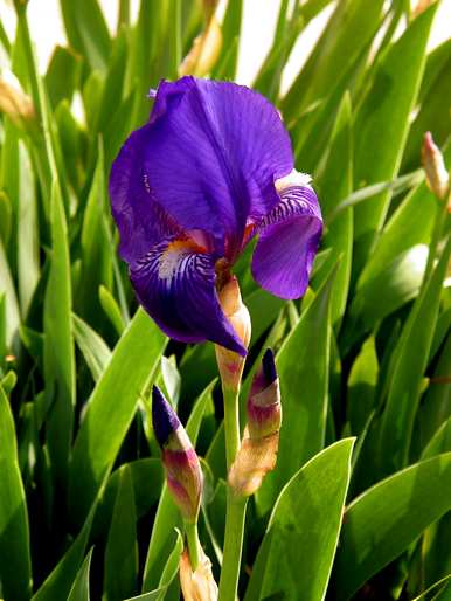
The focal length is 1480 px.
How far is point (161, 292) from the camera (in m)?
0.583
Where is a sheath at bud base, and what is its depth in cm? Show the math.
Pixel: (258, 432)
Edge pixels: (245, 496), (271, 351)
Size in the image = sqrt((271 - 245)**2 + (496 - 351)**2) = 147 px
Actual size ~ 6.1 cm
Depth = focal length * actual size / size in the image = 1480 * 6.1 / 147 = 61.4 cm
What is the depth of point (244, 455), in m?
0.623
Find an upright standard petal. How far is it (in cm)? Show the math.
Pixel: (216, 157)
Edge pixels: (193, 77), (237, 250)
Size in the image = sqrt((237 - 193)**2 + (250 - 77)**2) = 179 px
Actual size ~ 7.1 cm
Depth = focal length * actual size / size in the image = 1480 * 7.1 / 179 = 58.7 cm
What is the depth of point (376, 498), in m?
0.832
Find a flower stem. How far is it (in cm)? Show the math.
Pixel: (231, 423)
Edge pixels: (229, 468), (230, 388)
Size in the image = sqrt((230 - 229)**2 + (468 - 388)**2) = 80 px
Actual size ~ 3.3 cm
Depth = focal length * actual size / size in the image = 1480 * 3.3 / 80 = 61.0 cm
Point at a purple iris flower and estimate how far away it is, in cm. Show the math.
Pixel: (210, 206)
Edge pixels: (208, 339), (213, 82)
Size in the image = sqrt((213 - 208)**2 + (339 - 82)**2) = 257 px
Actual size ~ 10.3 cm
Depth = focal length * actual size / size in the image = 1480 * 10.3 / 257 = 59.3 cm
